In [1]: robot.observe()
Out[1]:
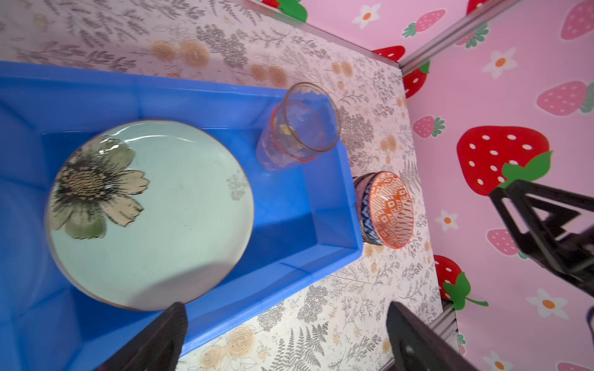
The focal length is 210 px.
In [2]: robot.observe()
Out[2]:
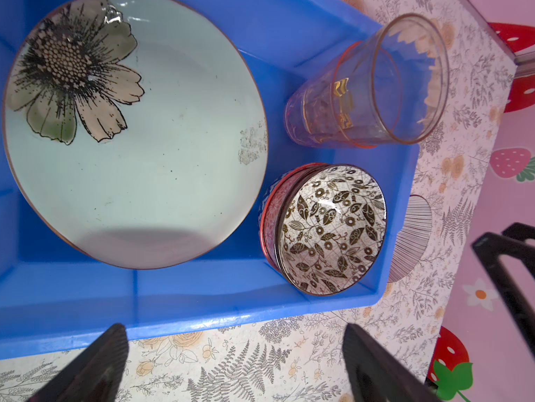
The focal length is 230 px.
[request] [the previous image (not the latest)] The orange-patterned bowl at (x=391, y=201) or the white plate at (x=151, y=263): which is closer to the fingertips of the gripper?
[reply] the white plate
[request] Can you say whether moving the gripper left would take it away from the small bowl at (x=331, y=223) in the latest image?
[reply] yes
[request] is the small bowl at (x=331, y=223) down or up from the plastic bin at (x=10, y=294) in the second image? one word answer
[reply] up
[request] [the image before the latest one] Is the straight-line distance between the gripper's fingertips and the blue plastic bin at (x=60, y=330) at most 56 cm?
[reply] yes
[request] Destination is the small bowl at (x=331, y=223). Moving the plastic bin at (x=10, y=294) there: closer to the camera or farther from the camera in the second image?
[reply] farther
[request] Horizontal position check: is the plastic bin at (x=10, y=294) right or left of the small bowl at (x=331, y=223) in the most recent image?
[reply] left
